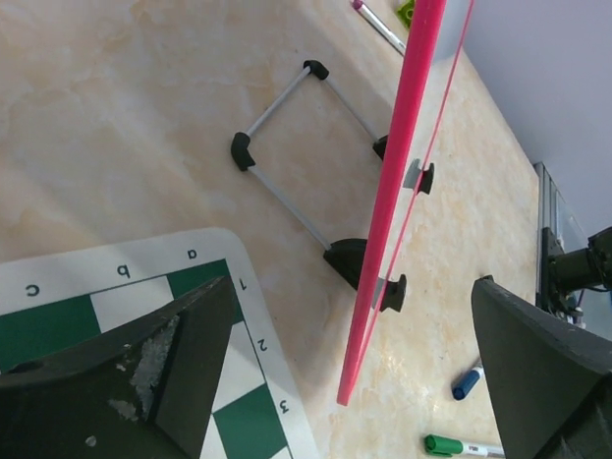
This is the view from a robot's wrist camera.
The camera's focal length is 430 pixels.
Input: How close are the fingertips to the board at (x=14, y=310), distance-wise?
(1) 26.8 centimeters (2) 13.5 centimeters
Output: (2) 13.5 centimeters
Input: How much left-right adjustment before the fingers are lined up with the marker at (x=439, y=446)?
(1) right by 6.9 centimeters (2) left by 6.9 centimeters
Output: (1) right by 6.9 centimeters
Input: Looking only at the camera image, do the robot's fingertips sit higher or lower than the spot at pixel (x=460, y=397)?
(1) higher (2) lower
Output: (1) higher
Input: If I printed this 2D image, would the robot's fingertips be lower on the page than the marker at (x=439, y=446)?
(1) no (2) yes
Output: (1) no
